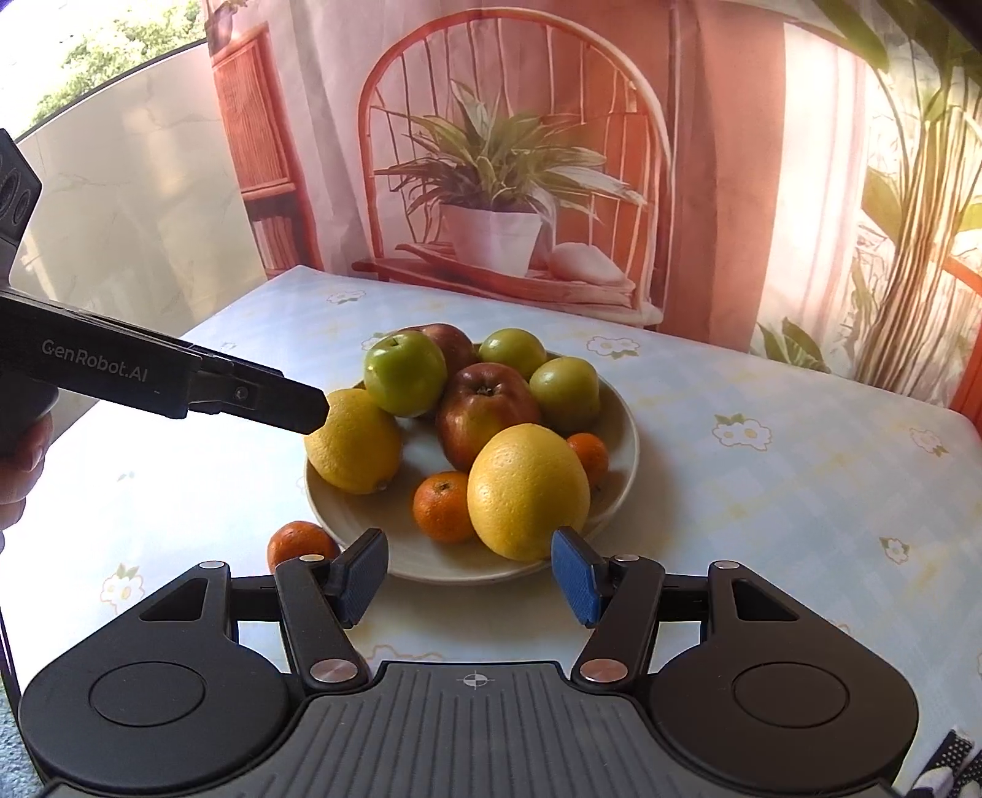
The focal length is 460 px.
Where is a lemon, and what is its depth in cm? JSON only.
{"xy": [526, 483], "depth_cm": 18.1}
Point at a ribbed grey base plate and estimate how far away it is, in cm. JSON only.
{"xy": [434, 730], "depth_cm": 4.6}
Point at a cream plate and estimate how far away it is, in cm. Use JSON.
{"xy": [345, 516], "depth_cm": 24.7}
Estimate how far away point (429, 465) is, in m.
0.279
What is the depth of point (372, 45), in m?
0.406
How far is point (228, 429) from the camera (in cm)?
33.7
